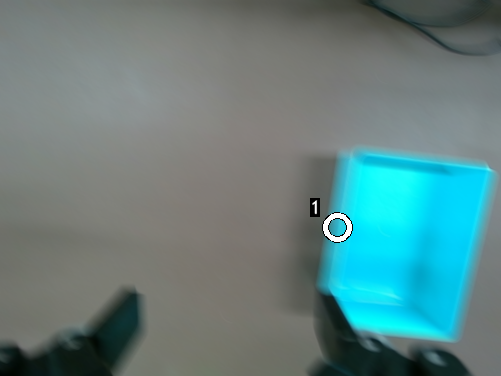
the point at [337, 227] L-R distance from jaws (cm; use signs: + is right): +17.3
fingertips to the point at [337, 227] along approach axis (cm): 39.3
